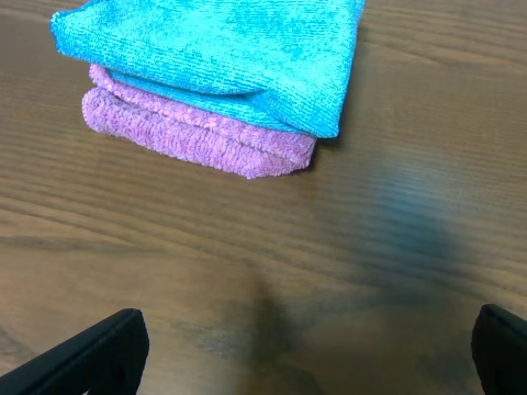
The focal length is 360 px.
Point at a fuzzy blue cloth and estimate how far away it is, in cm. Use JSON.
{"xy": [243, 58], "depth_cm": 18.3}
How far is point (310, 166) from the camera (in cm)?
22.5
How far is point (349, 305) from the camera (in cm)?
18.1
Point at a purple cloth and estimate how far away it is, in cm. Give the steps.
Position in the image: (206, 138)
Edge pixels: (86, 95), (304, 167)
Span in the image = √((304 − 86)² + (167 − 95)²) = 230 px
True span ≈ 14.1 cm
Depth = focal length × true span ÷ span in the image = 360 × 14.1 ÷ 230 = 22.1 cm
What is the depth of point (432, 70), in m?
0.267
